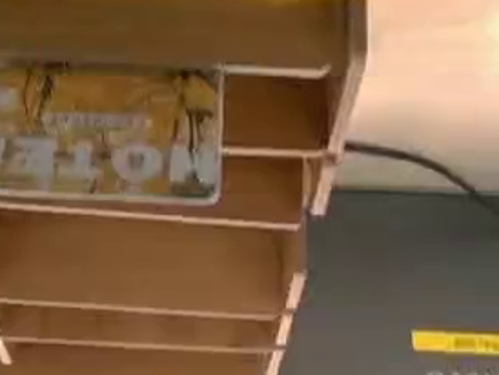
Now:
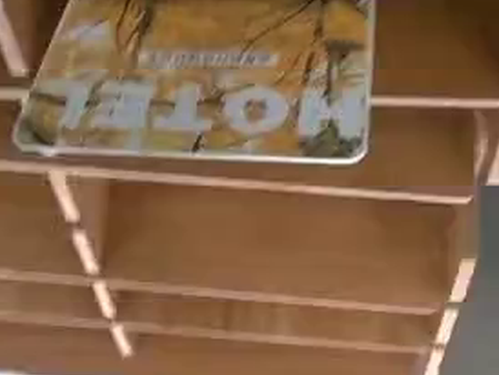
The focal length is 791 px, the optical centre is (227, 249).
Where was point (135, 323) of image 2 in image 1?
[15, 334]
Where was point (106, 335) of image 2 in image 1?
out of view
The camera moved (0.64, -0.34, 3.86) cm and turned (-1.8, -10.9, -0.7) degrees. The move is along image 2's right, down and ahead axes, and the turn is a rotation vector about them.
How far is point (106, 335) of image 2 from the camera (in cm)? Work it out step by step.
Match in image 1: out of view, so can't triangulate
Depth: about 27.9 cm
